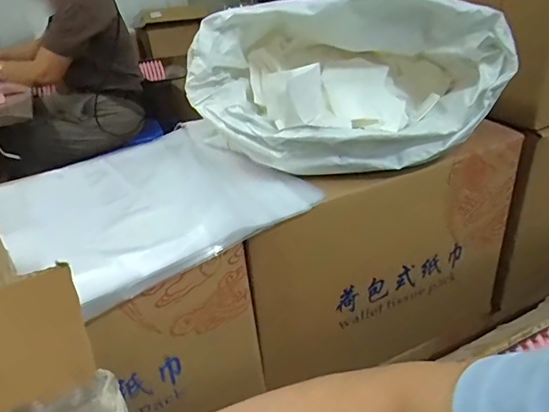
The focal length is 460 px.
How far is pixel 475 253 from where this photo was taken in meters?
0.856

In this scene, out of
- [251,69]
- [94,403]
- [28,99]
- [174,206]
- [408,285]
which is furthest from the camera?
[28,99]

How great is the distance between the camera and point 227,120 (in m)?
0.639

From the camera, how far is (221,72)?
26.12 inches

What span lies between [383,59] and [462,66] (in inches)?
4.57

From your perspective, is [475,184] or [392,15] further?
[475,184]

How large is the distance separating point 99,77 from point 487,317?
4.549 feet

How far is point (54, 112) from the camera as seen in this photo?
1634 millimetres

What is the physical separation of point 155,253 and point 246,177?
0.203m

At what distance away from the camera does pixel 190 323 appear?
0.608m

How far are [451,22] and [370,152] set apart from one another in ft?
0.644

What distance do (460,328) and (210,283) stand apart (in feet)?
2.118

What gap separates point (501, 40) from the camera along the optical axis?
1.927 ft

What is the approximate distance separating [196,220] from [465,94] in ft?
1.277

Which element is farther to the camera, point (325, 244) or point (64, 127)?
point (64, 127)

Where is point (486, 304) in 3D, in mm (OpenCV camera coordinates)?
(432, 201, 961)

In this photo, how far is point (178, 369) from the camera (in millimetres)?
630

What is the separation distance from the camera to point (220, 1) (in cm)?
257.1

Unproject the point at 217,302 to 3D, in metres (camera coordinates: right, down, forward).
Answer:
(-0.076, 0.129, 0.622)

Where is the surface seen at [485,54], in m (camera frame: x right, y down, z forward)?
(0.280, -0.201, 0.621)

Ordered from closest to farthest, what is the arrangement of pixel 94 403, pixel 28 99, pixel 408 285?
pixel 94 403 < pixel 408 285 < pixel 28 99

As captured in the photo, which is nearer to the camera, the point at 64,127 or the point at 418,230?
the point at 418,230

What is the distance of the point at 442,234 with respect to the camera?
79.0 centimetres
